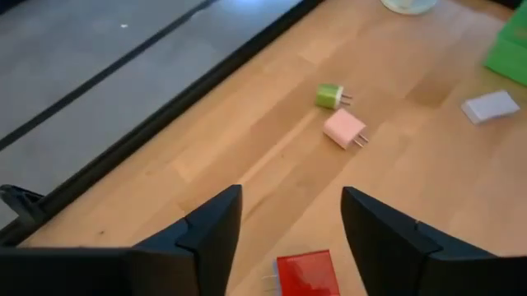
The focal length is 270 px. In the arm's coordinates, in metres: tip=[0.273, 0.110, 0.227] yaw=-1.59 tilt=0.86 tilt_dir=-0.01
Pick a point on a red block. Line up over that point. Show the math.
Red block: pixel (306, 270)
Where the gripper would land: (280, 257)
Offset right in the picture: about 0.025 m
Offset up in the picture: about -0.013 m
Picture right, in the arm's axes = (cos(yaw), sin(yaw)) = (cos(-1.59), sin(-1.59)) = (-0.019, -1.000)
Picture up, in the arm's axes = (-sin(yaw), cos(yaw)) = (1.000, -0.019)
Move = offset right * picture right + offset up * picture up = 0.025 * (-0.019, -1.000) + (-0.013) * (1.000, -0.019) = (-0.013, -0.025) m
New position = tip + move = (0.273, 0.110) + (-0.013, -0.025) = (0.260, 0.085) m
Distance to move = sqrt((-0.013)^2 + (-0.025)^2) = 0.028 m
Already lined up (within 0.02 m)? 0.028 >= 0.02, so no
